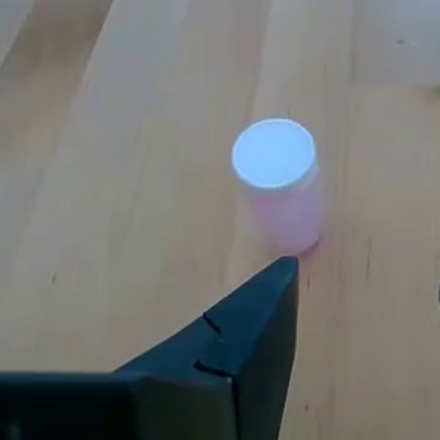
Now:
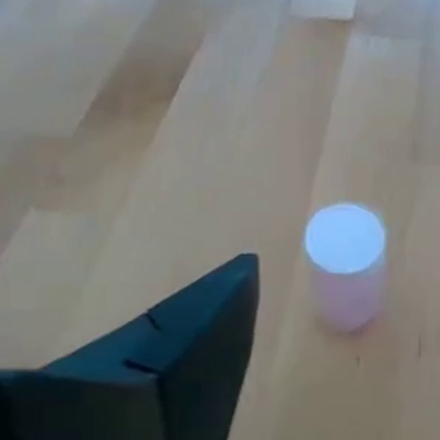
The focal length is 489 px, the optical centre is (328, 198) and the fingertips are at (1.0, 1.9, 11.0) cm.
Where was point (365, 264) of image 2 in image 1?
[297, 175]
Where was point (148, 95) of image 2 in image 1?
[69, 38]
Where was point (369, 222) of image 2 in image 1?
[300, 134]
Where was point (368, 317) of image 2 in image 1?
[313, 235]
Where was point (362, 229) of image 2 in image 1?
[292, 141]
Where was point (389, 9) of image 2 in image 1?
out of view
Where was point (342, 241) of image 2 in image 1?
[271, 154]
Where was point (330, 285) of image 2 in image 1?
[264, 201]
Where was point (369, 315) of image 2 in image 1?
[314, 233]
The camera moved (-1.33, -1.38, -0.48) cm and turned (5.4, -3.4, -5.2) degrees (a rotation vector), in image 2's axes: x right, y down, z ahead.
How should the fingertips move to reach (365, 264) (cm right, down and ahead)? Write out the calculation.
Match in image 1: (297, 175)
Lens distortion: small
Corrected for the turn = (297, 175) rotated by (-5.4, 3.4, 5.2) degrees = (326, 220)
Shift in y = 220 - 264 = -44 px
Pixels from centre = 220 - 198 = 22 px
Depth = (focal length × move down - pixels from centre × move ahead) / shift = (489 × (-1.38) - 22 × (-0.48)) / (-44) = (-674.82 - (-10.56)) / (-44) = -664.26 / (-44) = 15.1 cm
Right of the camera = (x - centre x) × depth / focal length = (365 - 328) × 15.1 / 489 = 1.1 cm
Down from the camera = (y - centre y) × depth / focal length = (264 - 198) × 15.1 / 489 = 2.0 cm
Offset = (right, down, depth) - fingertips = (1.1, 2.0, 15.1) - (1.0, 1.9, 11.0) = (0.1, 0.1, 4.1) cm
Between the fingers? no
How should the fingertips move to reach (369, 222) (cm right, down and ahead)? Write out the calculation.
Match in image 1: (300, 134)
Lens distortion: small
Corrected for the turn = (300, 134) rotated by (-5.4, 3.4, 5.2) degrees = (333, 180)
Shift in y = 180 - 222 = -42 px
Pixels from centre = 180 - 198 = -18 px
Depth = (focal length × move down - pixels from centre × move ahead) / shift = (489 × (-1.38) - (-18) × (-0.48)) / (-42) = (-674.82 - 8.64) / (-42) = -683.46 / (-42) = 16.3 cm
Right of the camera = (x - centre x) × depth / focal length = (369 - 328) × 16.3 / 489 = 1.4 cm
Down from the camera = (y - centre y) × depth / focal length = (222 - 198) × 16.3 / 489 = 0.8 cm
Offset = (right, down, depth) - fingertips = (1.4, 0.8, 16.3) - (1.0, 1.9, 11.0) = (0.4, -1.1, 5.3) cm
Between the fingers? no
